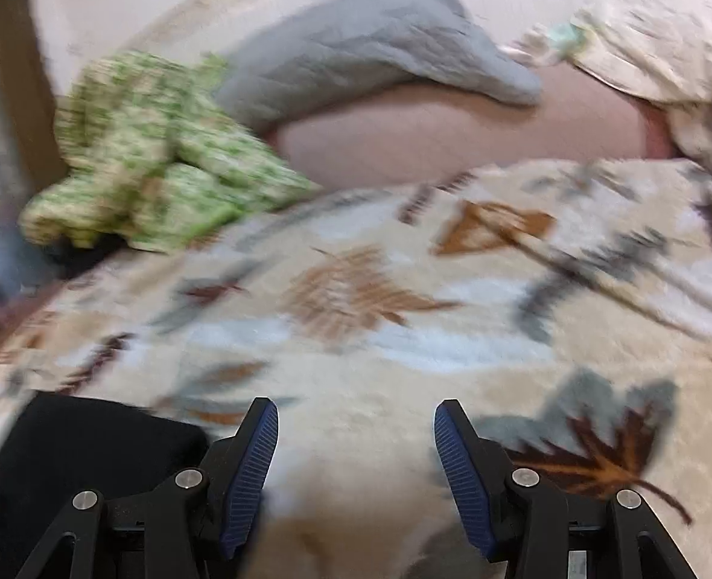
range the grey pillow at 369,46 to the green patterned quilt at 146,161 = 40 cm
3D dist point 251,43 to point 531,243 = 73 cm
point 209,515 distance from lens = 7 cm
point 478,416 vs point 338,57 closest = point 478,416
camera-to-green patterned quilt at 146,161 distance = 53 cm
